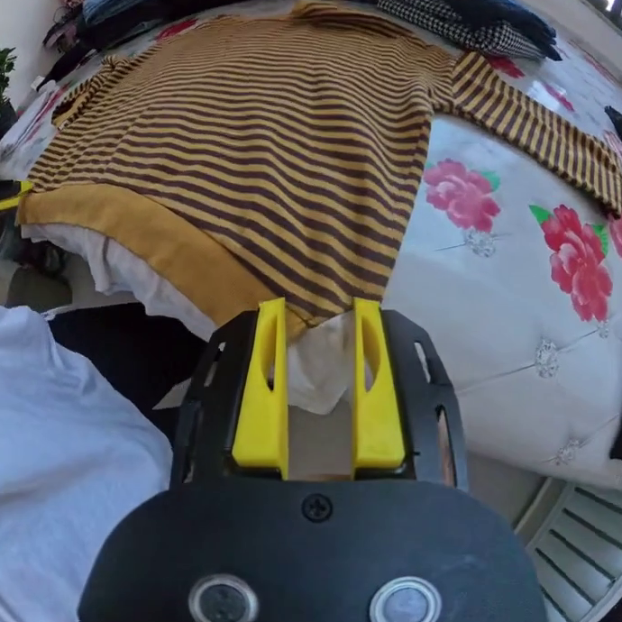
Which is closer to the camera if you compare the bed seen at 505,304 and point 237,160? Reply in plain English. The bed seen at 505,304, I think.
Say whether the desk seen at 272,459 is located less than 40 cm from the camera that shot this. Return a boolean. I don't see a desk.
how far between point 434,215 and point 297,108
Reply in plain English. Close to 19.6 cm.
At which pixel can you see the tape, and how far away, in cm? The camera can't see the tape from here.
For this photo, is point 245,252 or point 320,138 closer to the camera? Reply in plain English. Going with point 245,252.
